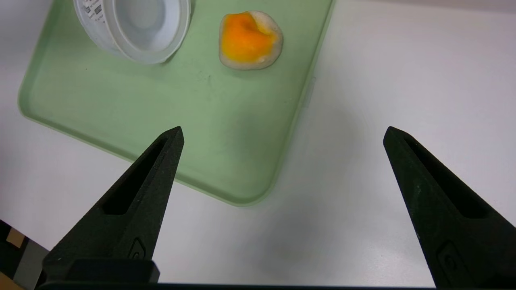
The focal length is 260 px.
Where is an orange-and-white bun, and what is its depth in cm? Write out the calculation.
Position in the image: (251, 35)
Edges: (219, 40), (282, 40)
Size in the image = 282 − 219 = 63 px
True size ≈ 5.9 cm
Depth = focal length × true size ÷ size in the image = 260 × 5.9 ÷ 63 = 24.3 cm
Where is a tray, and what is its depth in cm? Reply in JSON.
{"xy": [110, 100], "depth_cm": 32.1}
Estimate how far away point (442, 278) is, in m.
0.07
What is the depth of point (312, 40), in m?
0.26
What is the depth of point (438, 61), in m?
0.22
